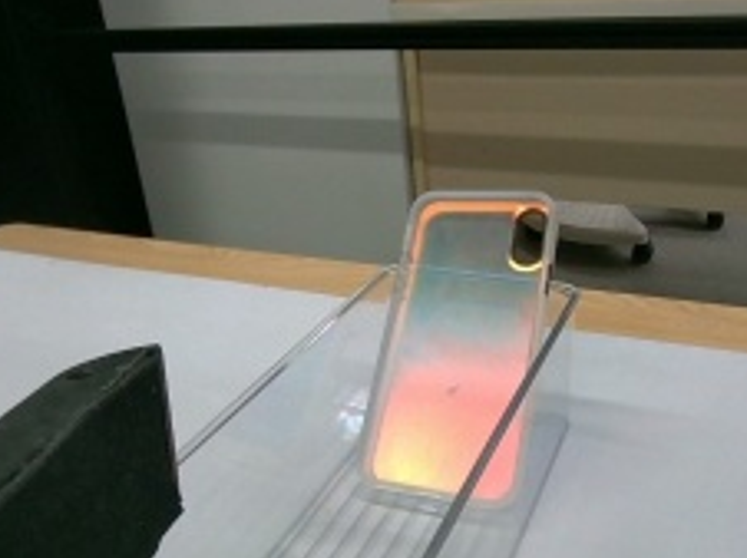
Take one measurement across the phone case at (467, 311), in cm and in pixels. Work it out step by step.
Real size ≈ 14.6 cm
Opposite edges: (428, 493), (493, 193)
Size in pixels = √((493 - 428)² + (493 - 193)²) = 307 px
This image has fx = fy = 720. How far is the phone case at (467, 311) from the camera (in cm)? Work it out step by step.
Depth = focal length × real size / size in pixels = 720 × 14.6 / 307 = 34.2 cm
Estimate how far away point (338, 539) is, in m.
0.299
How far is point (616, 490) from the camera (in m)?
0.315
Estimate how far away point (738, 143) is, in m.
1.326
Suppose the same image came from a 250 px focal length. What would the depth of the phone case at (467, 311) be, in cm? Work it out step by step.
Depth = focal length × real size / size in pixels = 250 × 14.6 / 307 = 11.9 cm
